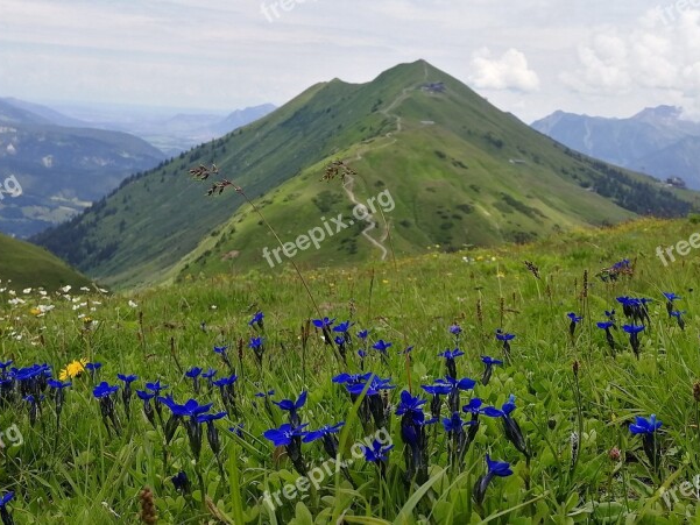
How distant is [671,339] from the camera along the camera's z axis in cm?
451

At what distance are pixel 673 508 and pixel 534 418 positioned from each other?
1.11 metres

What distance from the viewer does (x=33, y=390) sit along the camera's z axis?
3860mm

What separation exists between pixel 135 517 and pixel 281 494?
69 centimetres

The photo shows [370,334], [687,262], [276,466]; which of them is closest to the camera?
[276,466]

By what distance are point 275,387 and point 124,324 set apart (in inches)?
229

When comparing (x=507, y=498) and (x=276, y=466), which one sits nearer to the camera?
(x=507, y=498)

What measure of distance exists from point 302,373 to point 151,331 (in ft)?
13.6

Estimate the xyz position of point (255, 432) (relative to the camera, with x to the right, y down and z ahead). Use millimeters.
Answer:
(-565, 1021, 3519)

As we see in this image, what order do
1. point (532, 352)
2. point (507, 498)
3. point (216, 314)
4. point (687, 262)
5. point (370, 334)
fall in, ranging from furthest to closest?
1. point (216, 314)
2. point (687, 262)
3. point (370, 334)
4. point (532, 352)
5. point (507, 498)

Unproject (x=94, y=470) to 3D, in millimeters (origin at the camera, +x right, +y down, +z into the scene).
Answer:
(-1395, 1142, 3222)

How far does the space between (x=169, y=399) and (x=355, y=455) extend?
995mm

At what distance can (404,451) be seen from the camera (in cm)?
269

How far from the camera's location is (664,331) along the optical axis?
4.69 metres

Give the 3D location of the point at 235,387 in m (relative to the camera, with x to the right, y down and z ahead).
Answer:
(-0.87, 0.95, 4.47)

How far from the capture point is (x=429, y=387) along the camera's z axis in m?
2.82

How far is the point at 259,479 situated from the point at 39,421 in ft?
6.51

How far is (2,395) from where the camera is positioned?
424 centimetres

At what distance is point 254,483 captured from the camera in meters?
3.05

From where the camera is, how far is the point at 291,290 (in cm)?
1206

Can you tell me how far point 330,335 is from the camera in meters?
4.49

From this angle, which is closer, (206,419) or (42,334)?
(206,419)

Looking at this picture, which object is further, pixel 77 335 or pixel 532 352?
pixel 77 335
